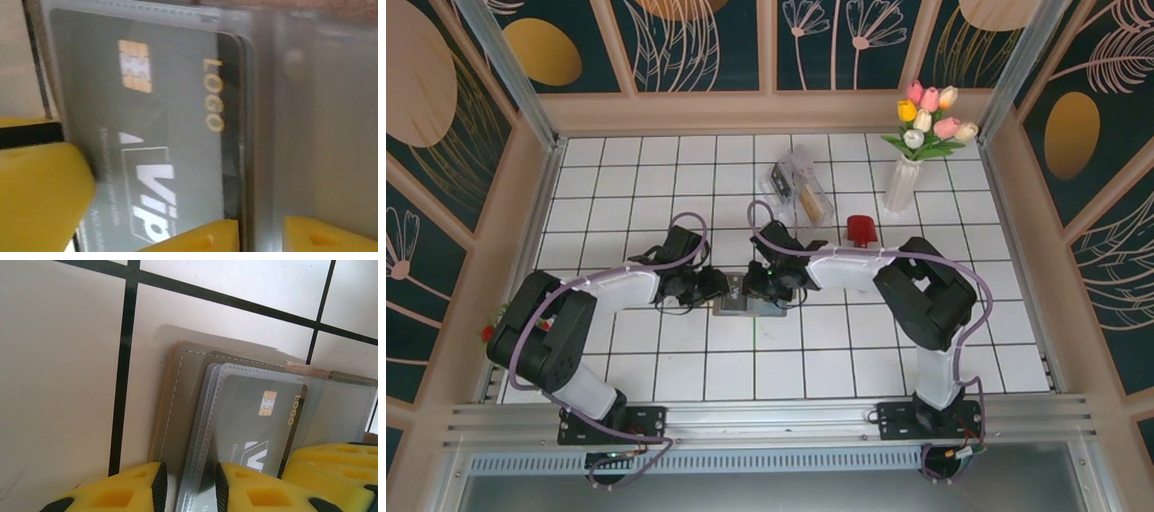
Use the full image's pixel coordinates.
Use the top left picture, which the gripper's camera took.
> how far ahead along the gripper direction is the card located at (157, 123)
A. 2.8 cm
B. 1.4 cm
B. 1.4 cm
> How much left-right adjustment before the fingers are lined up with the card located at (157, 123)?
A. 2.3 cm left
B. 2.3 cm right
A. 2.3 cm left
